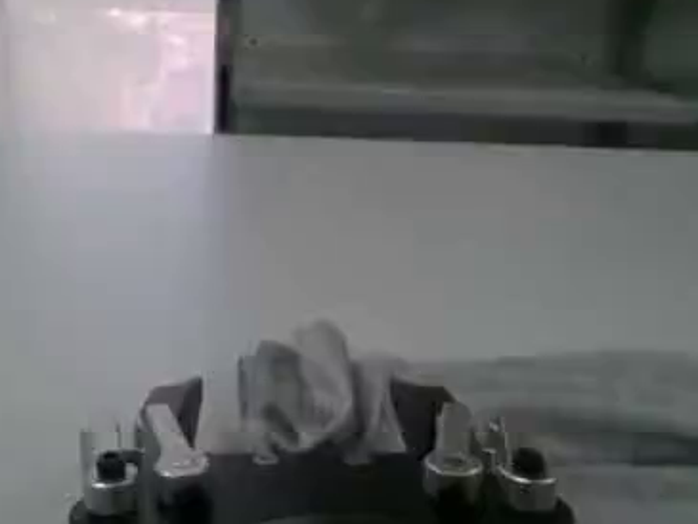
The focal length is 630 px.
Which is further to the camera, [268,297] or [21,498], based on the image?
[268,297]

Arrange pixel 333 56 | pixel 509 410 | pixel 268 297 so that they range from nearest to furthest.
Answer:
pixel 509 410 < pixel 268 297 < pixel 333 56

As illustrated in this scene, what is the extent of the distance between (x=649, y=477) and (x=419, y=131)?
1352 millimetres

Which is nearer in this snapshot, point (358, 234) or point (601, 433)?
point (601, 433)

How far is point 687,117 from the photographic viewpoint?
127.3cm

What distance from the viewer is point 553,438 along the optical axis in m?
0.264

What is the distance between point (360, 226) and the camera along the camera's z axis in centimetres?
42.5

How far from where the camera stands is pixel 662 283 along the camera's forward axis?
0.401 m

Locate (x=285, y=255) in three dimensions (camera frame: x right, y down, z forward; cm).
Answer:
(-3.9, -0.4, 37.8)

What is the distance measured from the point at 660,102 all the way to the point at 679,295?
101.6 cm

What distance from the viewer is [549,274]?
1.287ft

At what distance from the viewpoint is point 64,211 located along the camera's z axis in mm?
396

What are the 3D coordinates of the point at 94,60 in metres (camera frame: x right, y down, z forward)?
(-0.663, -0.528, 1.548)

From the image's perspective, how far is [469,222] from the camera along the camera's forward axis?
1.477ft

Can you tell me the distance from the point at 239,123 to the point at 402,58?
1.294ft

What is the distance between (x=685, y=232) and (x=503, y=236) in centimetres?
14.1

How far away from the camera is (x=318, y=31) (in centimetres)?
141.5

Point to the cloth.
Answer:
(303, 393)
